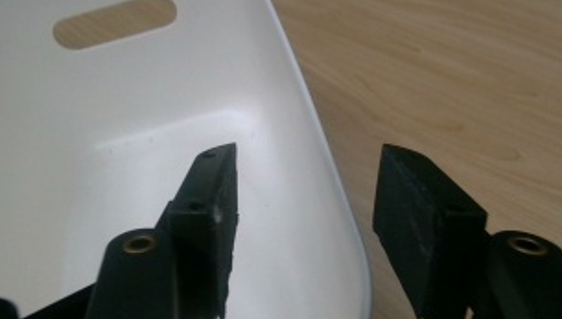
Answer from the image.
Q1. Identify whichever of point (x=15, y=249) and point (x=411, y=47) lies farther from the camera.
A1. point (x=411, y=47)

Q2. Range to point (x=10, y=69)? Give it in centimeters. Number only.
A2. 24.8

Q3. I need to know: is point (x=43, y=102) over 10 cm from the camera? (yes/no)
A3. yes

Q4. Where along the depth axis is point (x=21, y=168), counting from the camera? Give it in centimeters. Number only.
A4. 25.5

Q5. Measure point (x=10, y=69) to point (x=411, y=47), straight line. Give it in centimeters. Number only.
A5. 31.3

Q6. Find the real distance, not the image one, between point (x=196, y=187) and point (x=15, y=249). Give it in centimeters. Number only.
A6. 21.6

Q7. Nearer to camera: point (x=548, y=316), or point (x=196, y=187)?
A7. point (x=548, y=316)

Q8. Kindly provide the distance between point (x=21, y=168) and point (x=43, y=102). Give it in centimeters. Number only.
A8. 4.8

